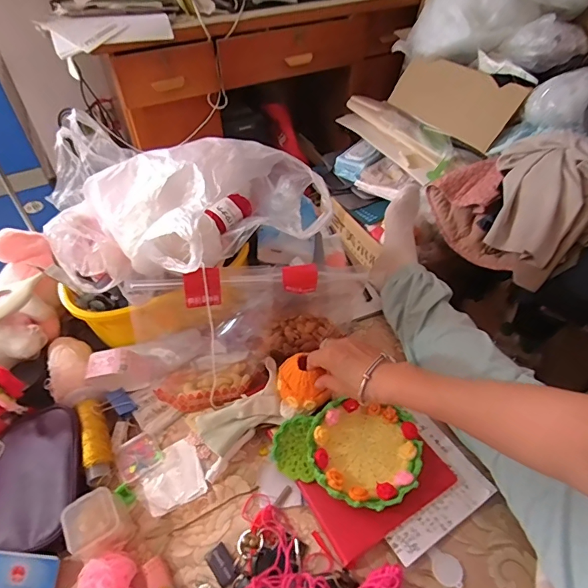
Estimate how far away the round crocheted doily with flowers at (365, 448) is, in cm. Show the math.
Endpoints: (308, 453), (422, 453)
Actual size ≈ 14.5 cm
Size in pixels = 422 - 308 = 114 px
Focal length ≈ 430 px
Depth = focal length * actual size / size in pixels = 430 * 14.5 / 114 = 54.7 cm
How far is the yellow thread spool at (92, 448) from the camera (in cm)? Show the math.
Endpoints: (90, 399), (100, 485)
Actual size ≈ 11.4 cm
Size in pixels = sqrt((100 - 90)^2 + (485 - 399)^2) = 87 px
Depth = focal length * actual size / size in pixels = 430 * 11.4 / 87 = 56.3 cm
